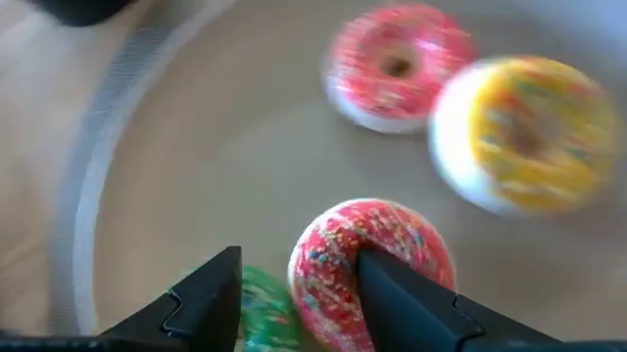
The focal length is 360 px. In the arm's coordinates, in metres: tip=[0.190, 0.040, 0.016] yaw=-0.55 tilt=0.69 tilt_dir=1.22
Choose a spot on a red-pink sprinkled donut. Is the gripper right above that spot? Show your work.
Red-pink sprinkled donut: at (333, 279)
Where the gripper would land: (306, 266)
Offset right in the picture ≈ 0.008 m
Offset up in the picture ≈ -0.004 m
Picture right, in the arm's axes = (cos(yaw), sin(yaw)) = (cos(-0.55), sin(-0.55)) = (0.853, -0.523)
Picture up, in the arm's axes = (-sin(yaw), cos(yaw)) = (0.523, 0.853)
Move = offset right × picture right + offset up × picture up = 0.008 × (0.853, -0.523) + (-0.004) × (0.523, 0.853) = (0.005, -0.008) m
Goal = tip + move = (0.190, 0.040) + (0.005, -0.008) = (0.195, 0.032) m
Distance to move = √(0.005² + (-0.008)²) = 0.009 m
Lined up (within 0.02 m)? 0.009 < 0.02, so yes
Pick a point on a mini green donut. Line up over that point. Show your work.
Mini green donut: at (264, 341)
Where the gripper would land: (306, 266)
Offset right in the picture ≈ -0.013 m
Offset up in the picture ≈ -0.022 m
Picture right, in the arm's axes = (cos(yaw), sin(yaw)) = (cos(-0.55), sin(-0.55)) = (0.853, -0.523)
Picture up, in the arm's axes = (-sin(yaw), cos(yaw)) = (0.523, 0.853)
Move = offset right × picture right + offset up × picture up = -0.013 × (0.853, -0.523) + (-0.022) × (0.523, 0.853) = (-0.023, -0.012) m
Goal = tip + move = (0.190, 0.040) + (-0.023, -0.012) = (0.167, 0.028) m
Distance to move = √((-0.023)² + (-0.012)²) = 0.026 m
Lined up already (within 0.02 m)? 0.026 ≥ 0.02, so no
